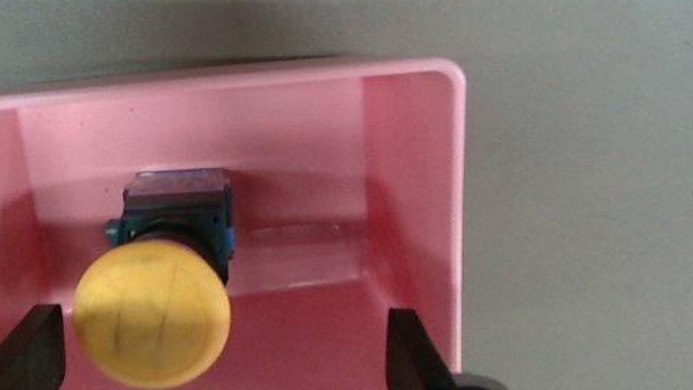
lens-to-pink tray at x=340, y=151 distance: 22 cm.
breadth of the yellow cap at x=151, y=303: 4 cm.
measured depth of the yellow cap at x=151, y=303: 13 cm.
